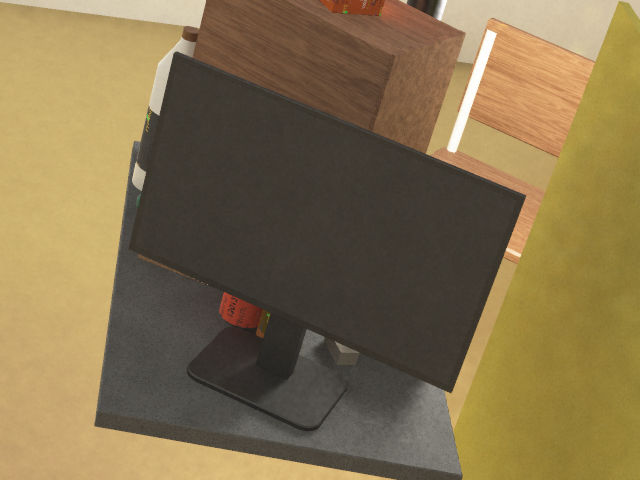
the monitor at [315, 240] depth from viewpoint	2.1 m
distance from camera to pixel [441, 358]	2.1 m
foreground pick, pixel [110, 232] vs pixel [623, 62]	pixel [623, 62]
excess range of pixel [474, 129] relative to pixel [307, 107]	3.4 m
